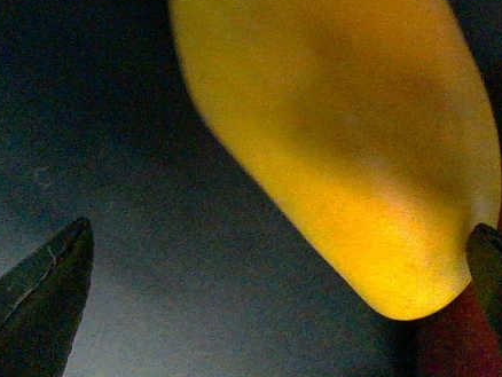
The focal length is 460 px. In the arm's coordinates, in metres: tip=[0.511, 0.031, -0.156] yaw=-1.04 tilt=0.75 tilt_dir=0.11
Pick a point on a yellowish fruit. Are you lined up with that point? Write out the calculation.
Yellowish fruit: pixel (331, 72)
Going straight down, the gripper lands at: (219, 226)
Offset right in the image ~ 0.003 m
Offset up in the image ~ 0.033 m
Image right, in the arm's axes = (cos(yaw), sin(yaw)) = (cos(-1.04), sin(-1.04)) = (0.506, -0.862)
Image up, in the arm's axes = (-sin(yaw), cos(yaw)) = (0.862, 0.506)
Move = offset right * image right + offset up * image up = 0.003 * (0.506, -0.862) + 0.033 * (0.862, 0.506) = (0.030, 0.014) m
Target = tip + move = (0.511, 0.031) + (0.030, 0.014) = (0.541, 0.045) m
Length of the move = sqrt(0.030**2 + 0.014**2) = 0.033 m
Lined up (within 0.02 m)? 0.033 >= 0.02, so no
